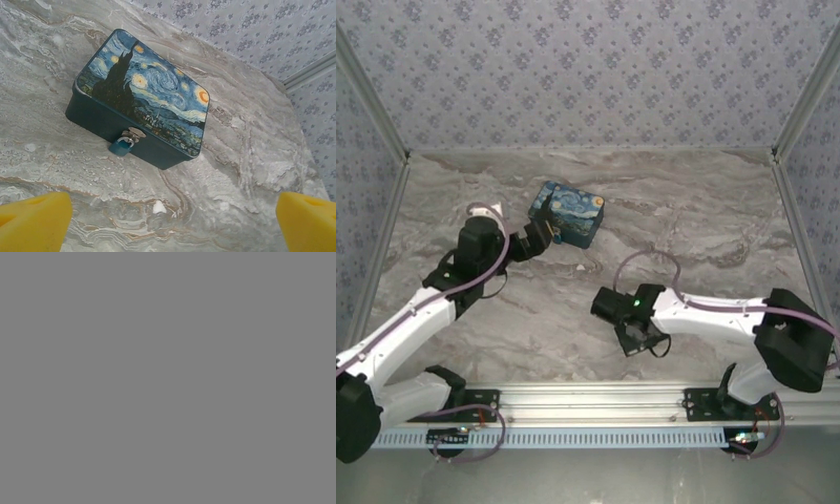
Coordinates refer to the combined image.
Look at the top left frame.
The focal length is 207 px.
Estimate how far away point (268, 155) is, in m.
0.508
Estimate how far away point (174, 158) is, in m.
0.276
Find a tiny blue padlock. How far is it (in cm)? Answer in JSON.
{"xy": [121, 146], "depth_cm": 27.0}
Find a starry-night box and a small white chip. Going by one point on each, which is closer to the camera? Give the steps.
Starry-night box: at (142, 96), depth ≈ 25.7 cm
Small white chip: at (158, 208), depth ≈ 29.0 cm
Depths: 25.7 < 29.0
Closer: starry-night box
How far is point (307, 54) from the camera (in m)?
0.691
